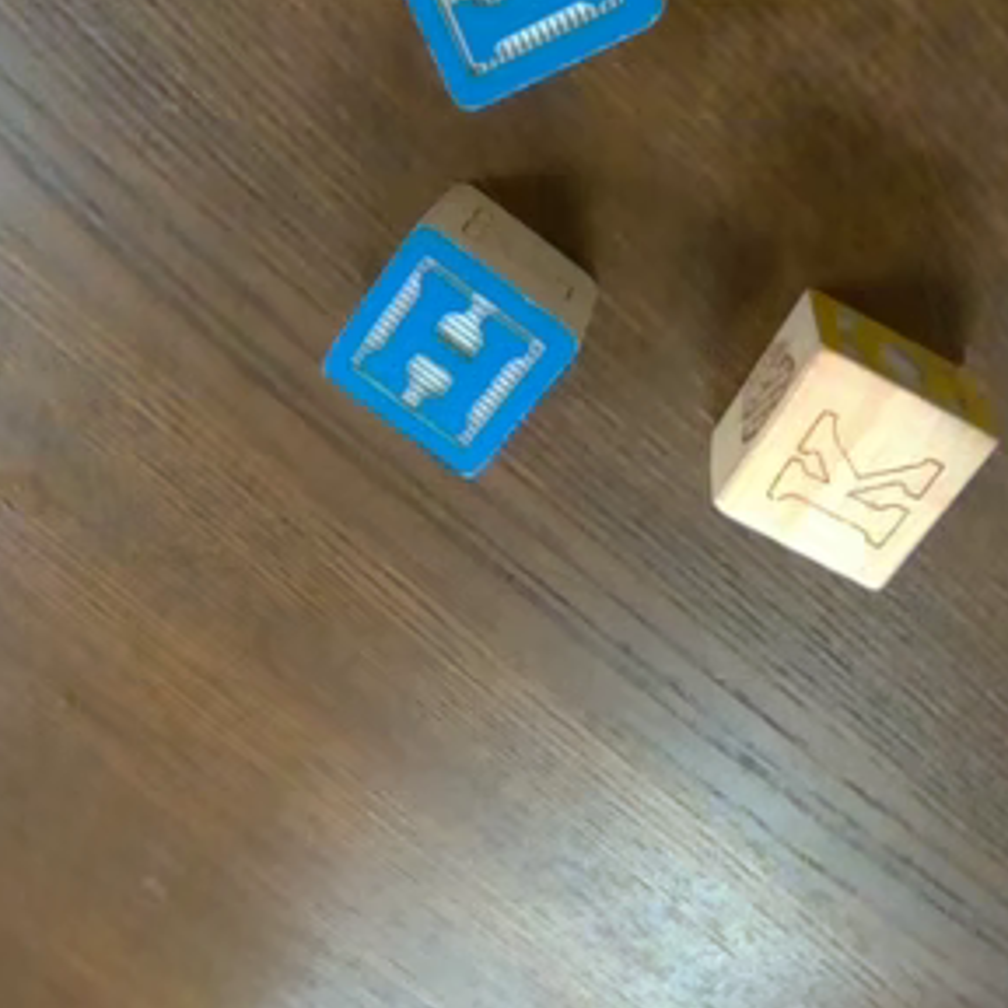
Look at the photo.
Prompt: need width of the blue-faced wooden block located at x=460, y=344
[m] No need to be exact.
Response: approximately 0.03 m

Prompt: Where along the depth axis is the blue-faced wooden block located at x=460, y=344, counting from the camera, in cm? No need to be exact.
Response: approximately 17 cm

